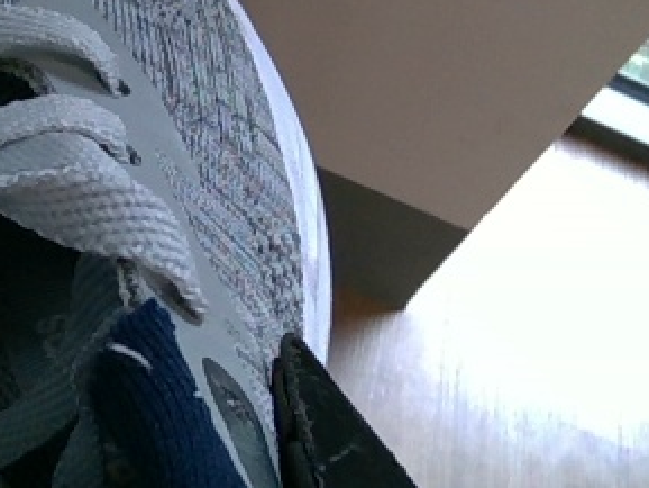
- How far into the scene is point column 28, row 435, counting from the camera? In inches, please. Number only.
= 3.8
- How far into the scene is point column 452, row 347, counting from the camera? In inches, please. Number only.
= 31.0
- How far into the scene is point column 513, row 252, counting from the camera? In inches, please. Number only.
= 35.1
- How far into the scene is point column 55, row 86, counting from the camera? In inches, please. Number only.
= 4.0
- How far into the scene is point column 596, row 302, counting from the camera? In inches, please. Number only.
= 35.4
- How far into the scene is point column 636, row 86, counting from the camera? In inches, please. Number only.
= 41.8
